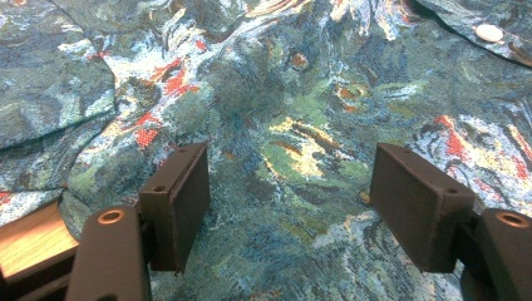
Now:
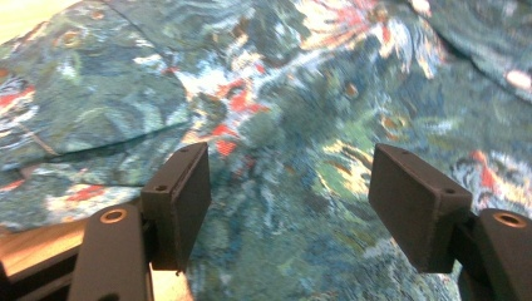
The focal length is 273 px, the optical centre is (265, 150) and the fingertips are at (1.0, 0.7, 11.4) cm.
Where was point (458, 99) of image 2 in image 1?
[423, 60]
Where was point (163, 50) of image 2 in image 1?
[93, 34]
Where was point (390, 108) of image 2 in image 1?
[347, 76]
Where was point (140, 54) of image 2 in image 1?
[65, 40]
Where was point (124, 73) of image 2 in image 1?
[48, 63]
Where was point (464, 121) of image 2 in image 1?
[430, 83]
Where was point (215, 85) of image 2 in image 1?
[151, 69]
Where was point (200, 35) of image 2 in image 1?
[136, 15]
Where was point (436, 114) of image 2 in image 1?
[398, 79]
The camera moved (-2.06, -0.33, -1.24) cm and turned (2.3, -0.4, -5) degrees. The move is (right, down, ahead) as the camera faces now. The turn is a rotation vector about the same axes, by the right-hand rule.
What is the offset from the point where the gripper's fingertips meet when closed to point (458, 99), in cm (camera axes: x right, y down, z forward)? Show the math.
Same point in image 1: (423, 60)
Lens distortion: small
With the camera's turn undone = (423, 60) rotated by (-2.3, 0.4, 5) degrees = (430, 86)
Shift in x = 430 - 458 = -28 px
Pixels from centre = 430 - 265 = 165 px
Depth = (focal length * move right - pixels from centre * move ahead) / shift = (273 * (-2.06) - 165 * (-1.24)) / (-28) = (-562.38 - (-204.6)) / (-28) = -357.78 / (-28) = 12.8 cm
Right of the camera = (x - centre x) * depth / focal length = (458 - 265) * 12.8 / 273 = 9.0 cm
Down from the camera = (y - centre y) * depth / focal length = (99 - 150) * 12.8 / 273 = -2.4 cm
Offset = (right, down, depth) - fingertips = (9.0, -2.4, 12.8) - (1.0, 0.7, 11.4) = (8.0, -3.1, 1.4) cm
Between the fingers? no
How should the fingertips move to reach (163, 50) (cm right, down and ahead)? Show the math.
Same point in image 1: (93, 34)
Lens distortion: small
With the camera's turn undone = (93, 34) rotated by (-2.3, 0.4, 5) degrees = (109, 33)
Shift in x = 109 - 163 = -54 px
Pixels from centre = 109 - 265 = -156 px
Depth = (focal length * move right - pixels from centre * move ahead) / shift = (273 * (-2.06) - (-156) * (-1.24)) / (-54) = (-562.38 - 193.44) / (-54) = -755.82 / (-54) = 14.0 cm
Right of the camera = (x - centre x) * depth / focal length = (163 - 265) * 14.0 / 273 = -5.2 cm
Down from the camera = (y - centre y) * depth / focal length = (50 - 150) * 14.0 / 273 = -5.1 cm
Offset = (right, down, depth) - fingertips = (-5.2, -5.1, 14.0) - (1.0, 0.7, 11.4) = (-6.2, -5.8, 2.6) cm
Between the fingers? no
